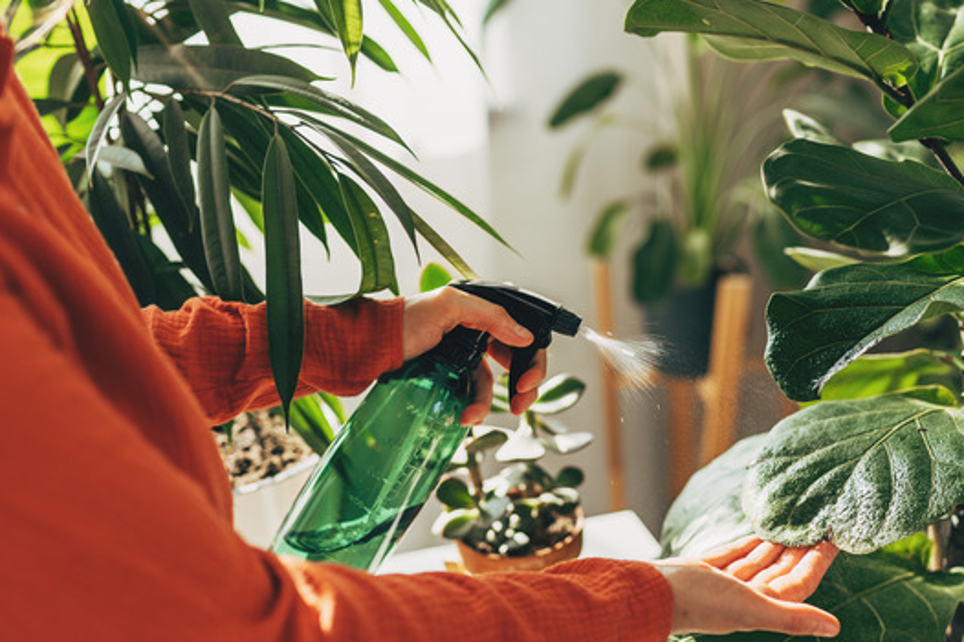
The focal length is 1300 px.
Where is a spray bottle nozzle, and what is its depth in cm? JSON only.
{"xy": [526, 318], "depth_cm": 88.3}
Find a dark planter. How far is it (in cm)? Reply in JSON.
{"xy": [684, 329], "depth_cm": 213.6}
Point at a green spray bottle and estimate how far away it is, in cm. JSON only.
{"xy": [404, 439], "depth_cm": 88.7}
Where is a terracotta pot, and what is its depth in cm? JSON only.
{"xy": [528, 560], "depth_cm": 100.5}
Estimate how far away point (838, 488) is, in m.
0.79
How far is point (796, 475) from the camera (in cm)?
80.1
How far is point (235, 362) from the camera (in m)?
0.91
